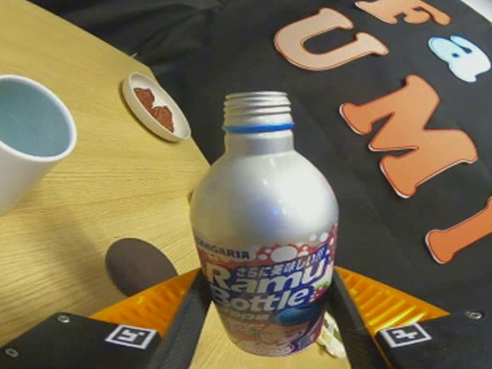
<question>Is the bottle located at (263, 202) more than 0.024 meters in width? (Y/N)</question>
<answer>Y.</answer>
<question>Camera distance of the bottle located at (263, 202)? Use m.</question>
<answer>0.104 meters.</answer>
